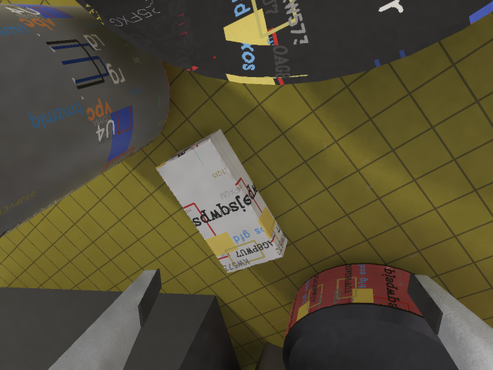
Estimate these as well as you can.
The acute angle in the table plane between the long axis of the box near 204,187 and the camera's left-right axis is 58°.
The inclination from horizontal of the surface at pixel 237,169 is 90°.
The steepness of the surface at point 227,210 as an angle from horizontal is 0°.
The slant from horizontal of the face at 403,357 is 0°.
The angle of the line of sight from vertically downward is 31°.
